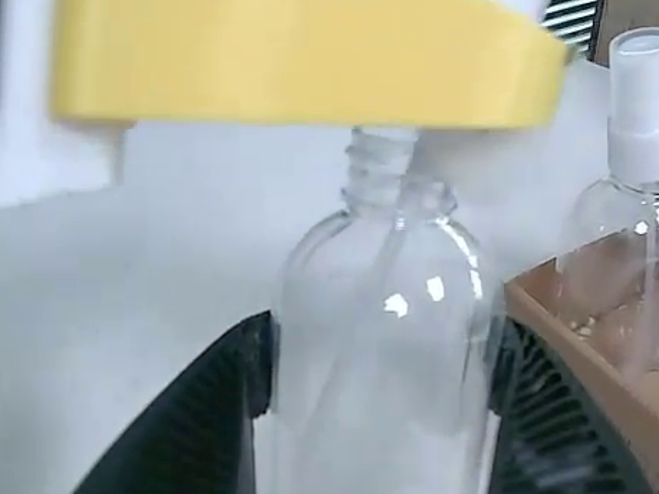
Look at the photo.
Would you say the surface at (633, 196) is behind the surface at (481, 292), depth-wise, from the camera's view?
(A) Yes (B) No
A
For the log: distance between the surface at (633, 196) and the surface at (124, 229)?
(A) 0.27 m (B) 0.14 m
A
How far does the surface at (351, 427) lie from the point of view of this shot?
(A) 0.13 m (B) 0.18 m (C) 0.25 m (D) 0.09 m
A
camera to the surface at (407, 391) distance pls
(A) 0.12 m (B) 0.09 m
A
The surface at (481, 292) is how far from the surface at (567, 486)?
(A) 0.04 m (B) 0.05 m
A
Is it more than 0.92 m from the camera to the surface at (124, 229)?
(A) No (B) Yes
A
